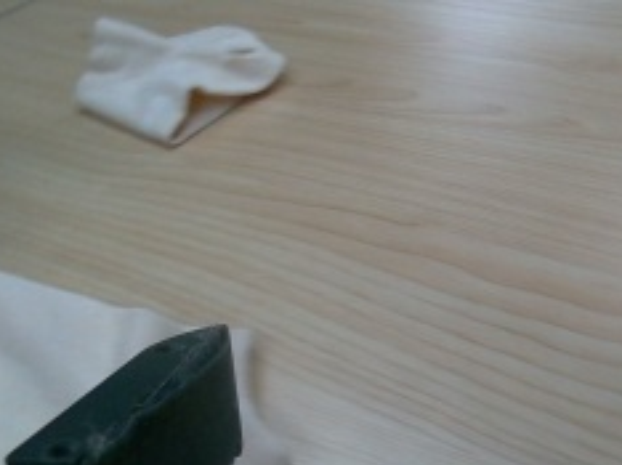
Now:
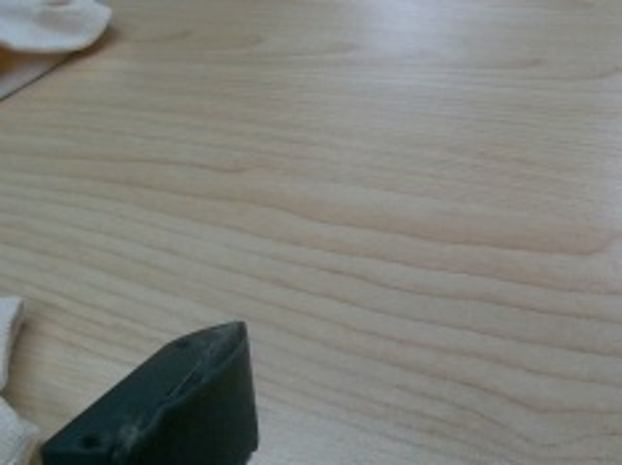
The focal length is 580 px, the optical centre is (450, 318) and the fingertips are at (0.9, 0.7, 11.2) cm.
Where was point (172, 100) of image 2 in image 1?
[343, 148]
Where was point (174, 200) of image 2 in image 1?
[358, 248]
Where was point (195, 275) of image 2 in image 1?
[387, 321]
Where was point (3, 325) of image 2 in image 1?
[242, 354]
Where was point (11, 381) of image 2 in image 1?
[255, 404]
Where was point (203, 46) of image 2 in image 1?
[362, 96]
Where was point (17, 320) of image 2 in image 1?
[250, 350]
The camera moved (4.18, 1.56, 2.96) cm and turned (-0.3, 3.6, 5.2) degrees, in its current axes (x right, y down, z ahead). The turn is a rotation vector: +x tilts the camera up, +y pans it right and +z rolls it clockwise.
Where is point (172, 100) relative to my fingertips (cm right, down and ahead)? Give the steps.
In image 1: (343, 148)
Lens distortion: small
With the camera's turn undone = (343, 148) rotated by (0.3, -3.6, -5.2) degrees = (289, 154)
Parallax in x = 289 - 172 = 117 px
Pixels from centre = 289 - 450 = -161 px
Depth = (focal length × move right - pixels from centre × move ahead) / parallax = (580 × 4.18 - (-161) × 2.96) / 117 = (2424.4 - (-476.56)) / 117 = 2900.96 / 117 = 24.8 cm
Right of the camera = (x - centre x) × depth / focal length = (172 - 450) × 24.8 / 580 = -11.9 cm
Down from the camera = (y - centre y) × depth / focal length = (100 - 318) × 24.8 / 580 = -9.3 cm
From the fingertips = (right, down, depth) - fingertips = (-11.9, -9.3, 24.8) - (0.9, 0.7, 11.2) = (-12.8, -10.0, 13.6) cm
Between the fingers? no
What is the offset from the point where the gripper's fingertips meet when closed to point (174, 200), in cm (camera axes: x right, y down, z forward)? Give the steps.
In image 1: (358, 248)
Lens distortion: small
With the camera's turn undone = (358, 248) rotated by (0.3, -3.6, -5.2) degrees = (314, 254)
Parallax in x = 314 - 174 = 140 px
Pixels from centre = 314 - 450 = -136 px
Depth = (focal length × move right - pixels from centre × move ahead) / parallax = (580 × 4.18 - (-136) × 2.96) / 140 = (2424.4 - (-402.56)) / 140 = 2826.96 / 140 = 20.2 cm
Right of the camera = (x - centre x) × depth / focal length = (174 - 450) × 20.2 / 580 = -9.6 cm
Down from the camera = (y - centre y) × depth / focal length = (200 - 318) × 20.2 / 580 = -4.1 cm
From the fingertips = (right, down, depth) - fingertips = (-9.6, -4.1, 20.2) - (0.9, 0.7, 11.2) = (-10.5, -4.8, 9.0) cm
Between the fingers? no
